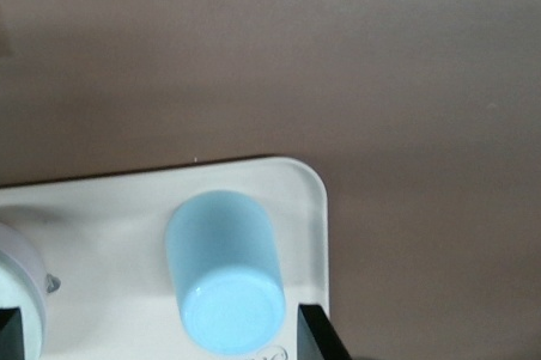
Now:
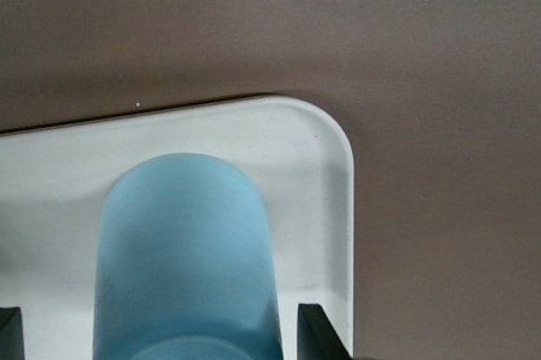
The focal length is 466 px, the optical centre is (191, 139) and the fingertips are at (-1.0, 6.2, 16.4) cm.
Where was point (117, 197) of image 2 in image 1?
[180, 217]
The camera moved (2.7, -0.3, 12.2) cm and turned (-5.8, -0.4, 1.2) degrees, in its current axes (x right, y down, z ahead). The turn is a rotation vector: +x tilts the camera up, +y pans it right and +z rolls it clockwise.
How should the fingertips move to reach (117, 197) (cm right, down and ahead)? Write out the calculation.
In image 1: (180, 217)
Lens distortion: small
Corrected for the turn = (180, 217) rotated by (5.8, 0.4, -1.2) degrees = (184, 169)
Disparity in x = 184 - 117 = 67 px
Pixels from centre = 184 - 191 = -7 px
Depth = (focal length * move right - pixels from centre * move ahead) / disparity = (466 * 2.7 - (-7) * 12.2) / 67 = (1258.2 - (-85.4)) / 67 = 1343.6 / 67 = 20.1 cm
Right of the camera = (x - centre x) * depth / focal length = (117 - 191) * 20.1 / 466 = -3.2 cm
Down from the camera = (y - centre y) * depth / focal length = (197 - 139) * 20.1 / 466 = 2.5 cm
Offset = (right, down, depth) - fingertips = (-3.2, 2.5, 20.1) - (-1.0, 6.2, 16.4) = (-2.2, -3.7, 3.7) cm
Between the fingers? no
